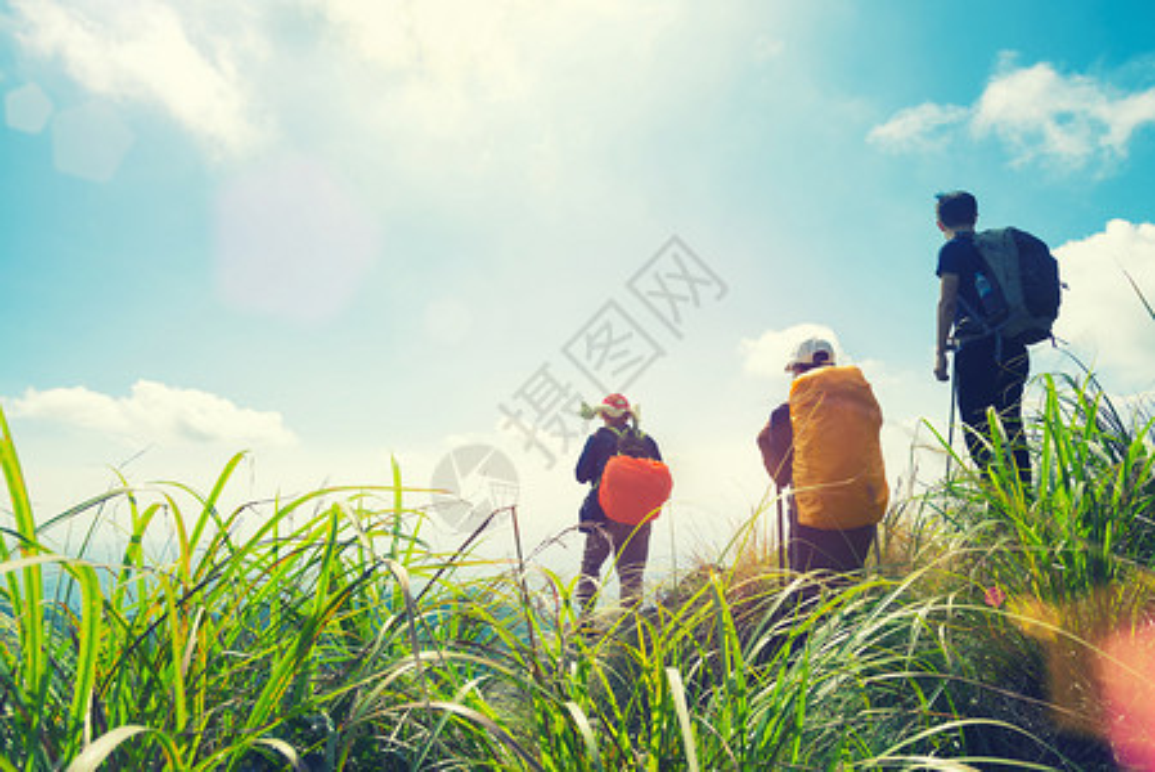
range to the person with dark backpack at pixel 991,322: 12.8 feet
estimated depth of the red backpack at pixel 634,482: 16.2 feet
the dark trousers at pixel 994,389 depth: 12.6 feet
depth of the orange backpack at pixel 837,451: 10.9 feet
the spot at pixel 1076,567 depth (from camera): 7.0 feet
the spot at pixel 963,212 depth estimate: 13.6 feet
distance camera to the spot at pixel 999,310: 12.6 feet
